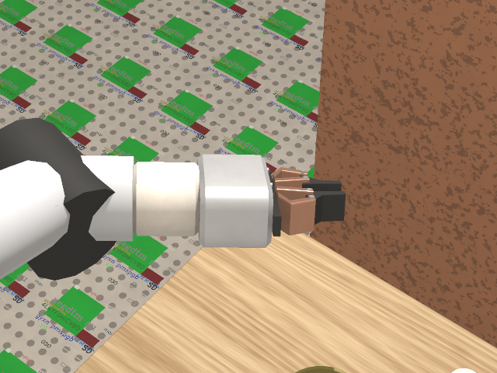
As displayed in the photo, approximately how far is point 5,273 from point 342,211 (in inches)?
11.35

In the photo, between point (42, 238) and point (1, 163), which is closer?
point (42, 238)

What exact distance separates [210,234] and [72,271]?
0.121m

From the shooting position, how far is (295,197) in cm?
90.9

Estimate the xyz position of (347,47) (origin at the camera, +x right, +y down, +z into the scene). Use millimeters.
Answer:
(108, -151, 1221)

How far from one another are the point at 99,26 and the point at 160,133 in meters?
0.418

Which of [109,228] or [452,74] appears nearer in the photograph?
[109,228]

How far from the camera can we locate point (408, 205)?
1.324 m

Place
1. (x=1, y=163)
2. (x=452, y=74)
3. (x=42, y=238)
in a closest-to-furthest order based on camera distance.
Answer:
(x=42, y=238) < (x=1, y=163) < (x=452, y=74)

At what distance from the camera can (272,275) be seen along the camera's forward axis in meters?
1.191

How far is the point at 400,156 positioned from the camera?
1.278 m

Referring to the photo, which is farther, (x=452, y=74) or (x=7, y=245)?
(x=452, y=74)

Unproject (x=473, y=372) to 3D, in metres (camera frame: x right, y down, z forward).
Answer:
(0.201, 0.166, 1.004)

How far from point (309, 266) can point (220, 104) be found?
1.538 meters

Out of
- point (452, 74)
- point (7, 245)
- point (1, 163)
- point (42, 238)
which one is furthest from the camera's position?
point (452, 74)

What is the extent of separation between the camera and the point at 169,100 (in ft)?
8.903

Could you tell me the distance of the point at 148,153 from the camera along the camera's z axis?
259.9 centimetres

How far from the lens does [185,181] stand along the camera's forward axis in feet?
2.928

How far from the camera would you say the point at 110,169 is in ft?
2.919

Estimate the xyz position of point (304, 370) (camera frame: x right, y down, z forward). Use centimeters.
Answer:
(5.0, 16.4, 100.5)

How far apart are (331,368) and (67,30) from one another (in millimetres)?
2030

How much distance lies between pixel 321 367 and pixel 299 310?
0.159m

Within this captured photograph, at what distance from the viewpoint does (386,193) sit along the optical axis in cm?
133.7
